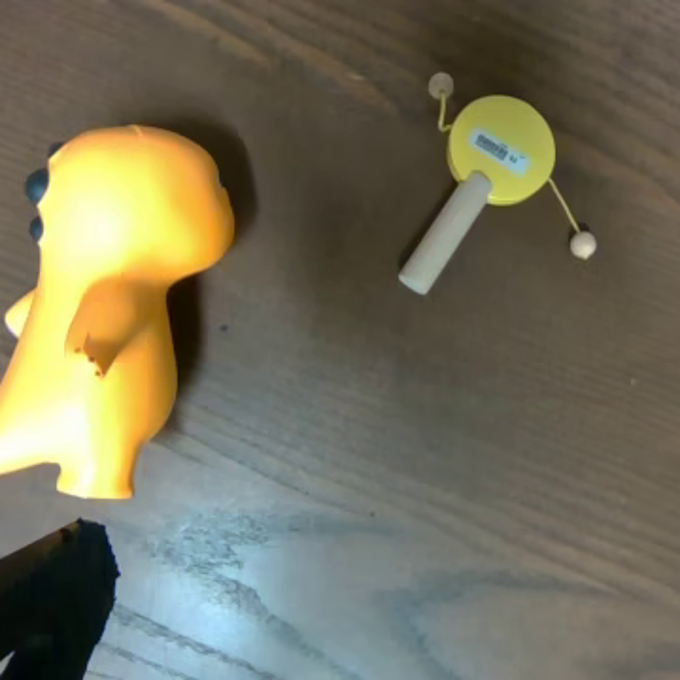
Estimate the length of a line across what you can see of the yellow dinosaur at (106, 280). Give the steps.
True size ~ 13.0 cm
Opposite edges: (21, 467), (173, 135)
Size in pixels = sqrt((173 - 21)**2 + (467 - 135)**2) = 365 px
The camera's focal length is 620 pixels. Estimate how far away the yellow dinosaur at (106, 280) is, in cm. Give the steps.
Distance = focal length * true size / size in pixels = 620 * 13.0 / 365 = 22.1 cm
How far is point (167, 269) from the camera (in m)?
0.227
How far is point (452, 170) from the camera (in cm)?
27.9
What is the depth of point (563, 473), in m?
0.288
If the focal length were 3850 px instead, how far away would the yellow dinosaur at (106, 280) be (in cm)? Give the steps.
Distance = focal length * true size / size in pixels = 3850 * 13.0 / 365 = 137.1 cm
